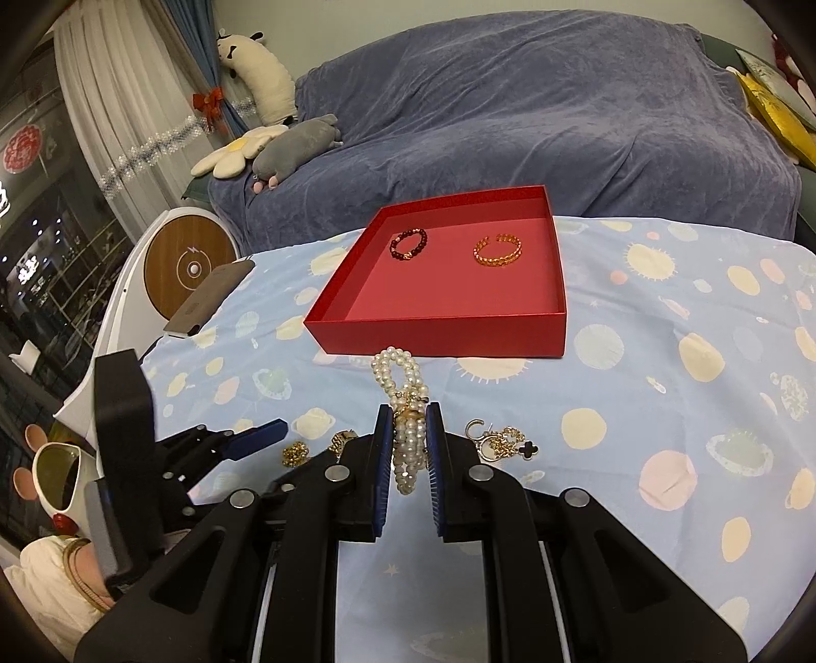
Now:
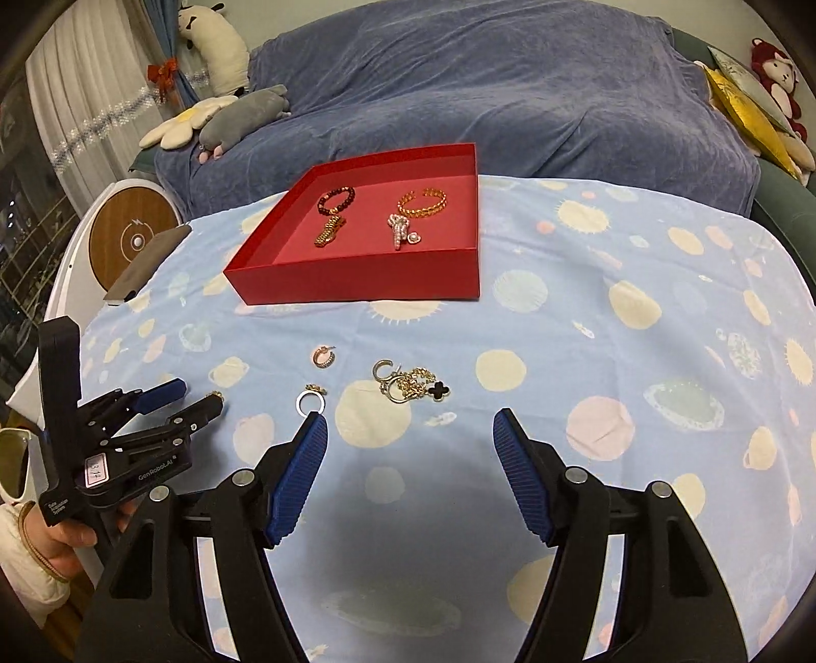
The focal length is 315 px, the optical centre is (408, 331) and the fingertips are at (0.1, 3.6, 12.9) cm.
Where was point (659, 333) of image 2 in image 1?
[722, 385]
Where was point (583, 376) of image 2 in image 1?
[655, 432]
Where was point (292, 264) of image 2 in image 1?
[381, 321]
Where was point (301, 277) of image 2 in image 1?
[388, 333]
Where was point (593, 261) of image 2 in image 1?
[664, 313]
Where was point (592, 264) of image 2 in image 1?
[663, 317]
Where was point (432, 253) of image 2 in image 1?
[522, 317]
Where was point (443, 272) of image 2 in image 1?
[532, 334]
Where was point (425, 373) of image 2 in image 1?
[515, 433]
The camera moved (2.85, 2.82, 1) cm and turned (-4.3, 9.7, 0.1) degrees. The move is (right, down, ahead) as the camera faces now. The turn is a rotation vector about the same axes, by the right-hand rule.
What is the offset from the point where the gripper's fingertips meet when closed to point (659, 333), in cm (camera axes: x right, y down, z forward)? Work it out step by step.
Same point in image 1: (722, 385)
Lens distortion: too large to triangulate
Estimated depth ≈ 18.5 cm
Right of the camera ≈ 19.3 cm
Down from the camera ≈ 0.2 cm
Offset = (right, down, depth) - fingertips = (19.3, 0.2, 18.5) - (0.1, 3.6, 12.9) = (19.2, -3.4, 5.6) cm
Between the fingers? no
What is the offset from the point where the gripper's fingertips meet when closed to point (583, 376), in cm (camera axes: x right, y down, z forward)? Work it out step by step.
Same point in image 1: (655, 432)
Lens distortion: too large to triangulate
Estimated depth ≈ 18.8 cm
Right of the camera ≈ 11.8 cm
Down from the camera ≈ 3.1 cm
Offset = (right, down, depth) - fingertips = (11.8, 3.1, 18.8) - (0.1, 3.6, 12.9) = (11.7, -0.5, 5.9) cm
Between the fingers? no
